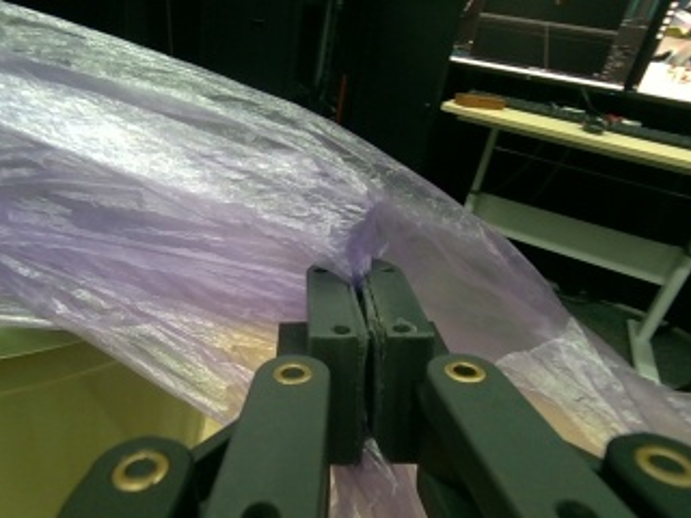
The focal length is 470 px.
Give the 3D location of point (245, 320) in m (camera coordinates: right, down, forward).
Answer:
(-0.023, 0.014, 0.107)

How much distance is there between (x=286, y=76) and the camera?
1503 millimetres

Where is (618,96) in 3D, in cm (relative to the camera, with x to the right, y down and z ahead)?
(90.1, -54.1, 162.1)

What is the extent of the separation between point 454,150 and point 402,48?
424 mm

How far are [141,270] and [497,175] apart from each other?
1.993 meters

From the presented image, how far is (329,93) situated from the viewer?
2.031 m

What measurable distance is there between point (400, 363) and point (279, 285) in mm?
41

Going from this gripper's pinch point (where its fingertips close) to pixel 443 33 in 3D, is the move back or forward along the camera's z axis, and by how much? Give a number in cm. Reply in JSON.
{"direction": "forward", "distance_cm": 140.9}

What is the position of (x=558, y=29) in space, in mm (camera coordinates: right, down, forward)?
(699, -761, 1601)

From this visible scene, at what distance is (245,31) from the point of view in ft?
4.745

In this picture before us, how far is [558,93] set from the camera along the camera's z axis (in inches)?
64.88

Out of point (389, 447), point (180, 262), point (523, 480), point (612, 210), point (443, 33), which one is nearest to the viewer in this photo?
point (523, 480)

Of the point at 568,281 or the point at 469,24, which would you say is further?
the point at 568,281

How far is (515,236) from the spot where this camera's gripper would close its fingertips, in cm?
188.9

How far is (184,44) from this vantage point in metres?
1.413

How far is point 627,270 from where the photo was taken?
5.801ft

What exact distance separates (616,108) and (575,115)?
20.7cm

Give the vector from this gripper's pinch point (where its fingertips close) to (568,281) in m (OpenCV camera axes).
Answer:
(0.939, 0.090, 1.944)

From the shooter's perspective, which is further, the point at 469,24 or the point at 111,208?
the point at 469,24

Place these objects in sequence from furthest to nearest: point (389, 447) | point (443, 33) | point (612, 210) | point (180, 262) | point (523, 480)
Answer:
point (612, 210) > point (443, 33) > point (180, 262) > point (389, 447) > point (523, 480)

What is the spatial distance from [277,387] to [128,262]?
6.0cm

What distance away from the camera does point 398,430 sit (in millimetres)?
80

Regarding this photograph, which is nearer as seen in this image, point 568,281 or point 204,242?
point 204,242

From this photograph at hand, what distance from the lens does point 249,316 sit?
0.354ft

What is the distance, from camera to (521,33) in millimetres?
1638

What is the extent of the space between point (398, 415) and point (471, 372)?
0.051 feet

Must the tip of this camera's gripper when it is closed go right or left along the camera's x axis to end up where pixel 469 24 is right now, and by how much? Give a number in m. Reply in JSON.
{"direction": "right", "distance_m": 0.431}
